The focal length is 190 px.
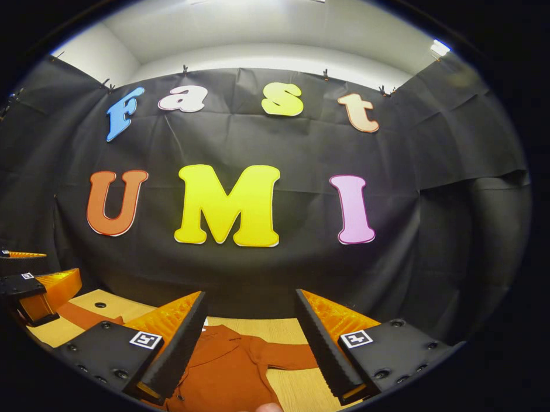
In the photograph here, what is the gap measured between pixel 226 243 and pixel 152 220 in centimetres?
29.3

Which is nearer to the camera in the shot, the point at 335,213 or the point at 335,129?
the point at 335,213

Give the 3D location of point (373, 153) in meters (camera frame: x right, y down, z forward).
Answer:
(0.505, -0.296, 0.825)

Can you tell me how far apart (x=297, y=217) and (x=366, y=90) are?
1.111 m

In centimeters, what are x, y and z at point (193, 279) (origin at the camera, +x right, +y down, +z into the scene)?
(-28.0, 29.8, 57.3)

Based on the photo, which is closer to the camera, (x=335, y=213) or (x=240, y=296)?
(x=240, y=296)

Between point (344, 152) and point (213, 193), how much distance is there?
613mm

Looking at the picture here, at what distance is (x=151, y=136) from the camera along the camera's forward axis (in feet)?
2.025

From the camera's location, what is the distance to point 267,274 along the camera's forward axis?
0.623 meters

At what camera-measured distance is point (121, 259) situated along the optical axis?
0.512 metres

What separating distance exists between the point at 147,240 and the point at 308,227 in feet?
1.948

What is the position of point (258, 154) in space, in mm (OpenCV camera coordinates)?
(-62, -231, 716)

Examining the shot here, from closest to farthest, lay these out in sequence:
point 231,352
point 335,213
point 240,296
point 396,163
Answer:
point 231,352
point 240,296
point 335,213
point 396,163

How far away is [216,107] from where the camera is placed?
733 millimetres

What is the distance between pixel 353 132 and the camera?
84.3 cm

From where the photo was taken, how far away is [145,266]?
0.533 m

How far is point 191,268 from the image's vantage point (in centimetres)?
57.4

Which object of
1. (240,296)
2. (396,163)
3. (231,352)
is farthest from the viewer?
(396,163)

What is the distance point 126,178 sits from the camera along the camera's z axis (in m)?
0.567

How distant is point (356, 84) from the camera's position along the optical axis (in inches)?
36.26

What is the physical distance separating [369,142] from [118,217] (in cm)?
120.8

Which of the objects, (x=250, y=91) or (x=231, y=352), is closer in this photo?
(x=231, y=352)

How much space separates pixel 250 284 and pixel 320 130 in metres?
0.813
